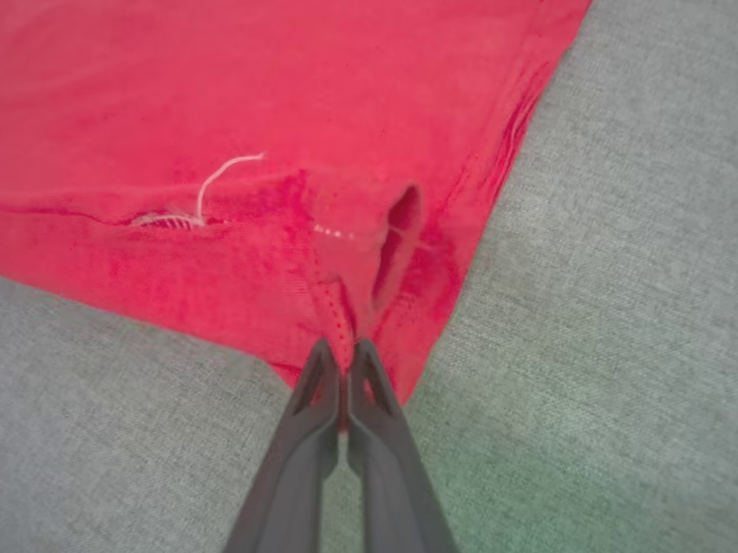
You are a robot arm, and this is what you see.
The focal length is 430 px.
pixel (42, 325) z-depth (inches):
6
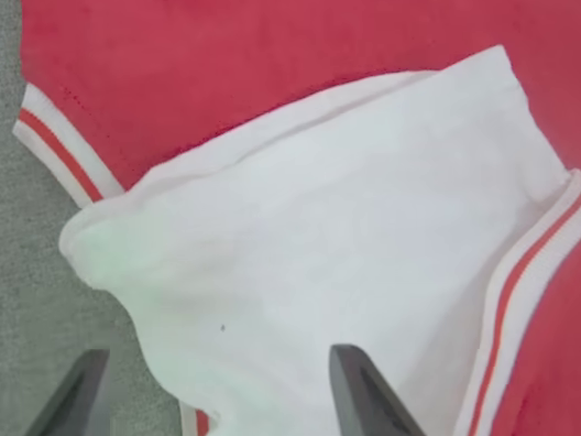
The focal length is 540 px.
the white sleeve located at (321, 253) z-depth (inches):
7
